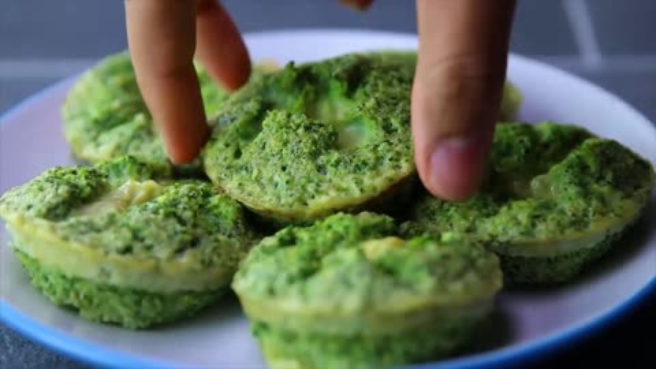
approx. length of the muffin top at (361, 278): 6.6 cm.
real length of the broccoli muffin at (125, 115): 6.9 cm.
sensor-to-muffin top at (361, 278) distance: 38.2 cm.
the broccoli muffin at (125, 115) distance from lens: 51.1 cm.
